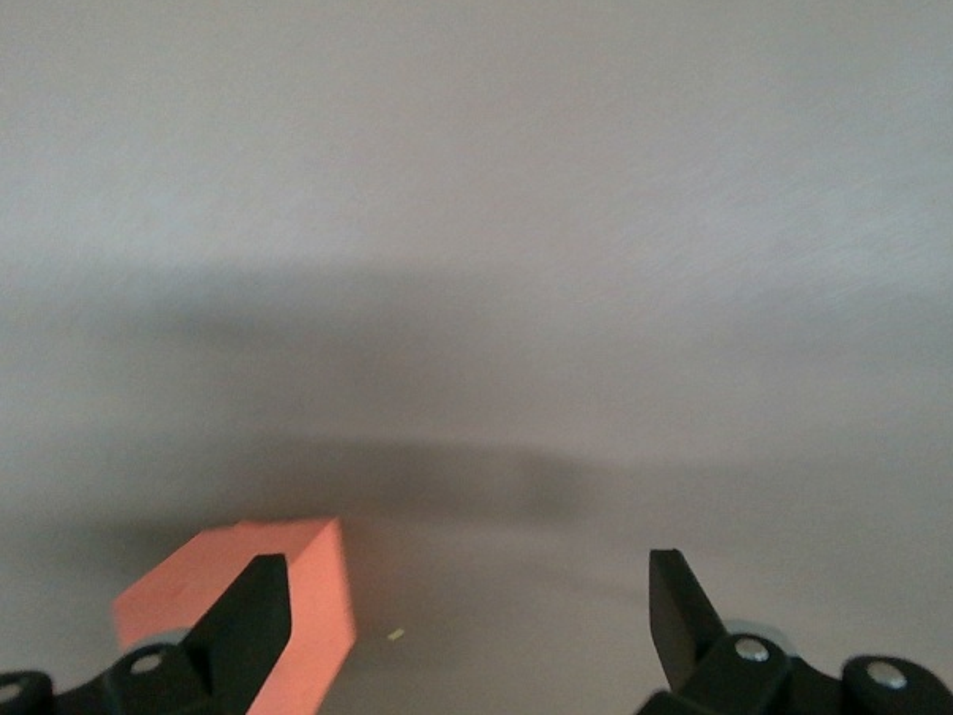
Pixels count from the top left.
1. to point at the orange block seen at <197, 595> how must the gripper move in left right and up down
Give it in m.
left by 0.102m, then down by 0.040m
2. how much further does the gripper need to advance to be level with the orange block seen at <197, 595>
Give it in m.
0.053m
